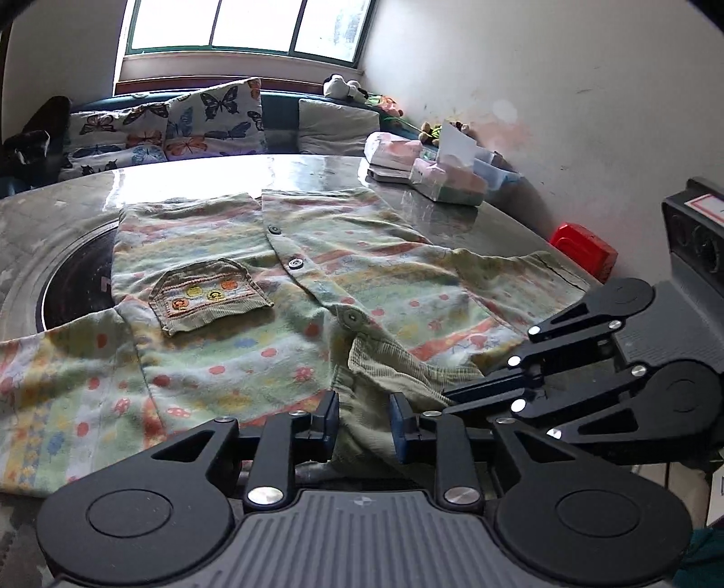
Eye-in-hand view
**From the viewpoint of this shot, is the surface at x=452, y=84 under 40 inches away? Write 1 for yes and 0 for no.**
0

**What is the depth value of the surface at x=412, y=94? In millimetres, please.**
2171

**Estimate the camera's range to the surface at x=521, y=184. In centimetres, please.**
172.9

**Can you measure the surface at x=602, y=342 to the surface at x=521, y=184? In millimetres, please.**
1936

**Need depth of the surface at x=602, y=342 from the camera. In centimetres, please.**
15.1

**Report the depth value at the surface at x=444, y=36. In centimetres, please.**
175.7

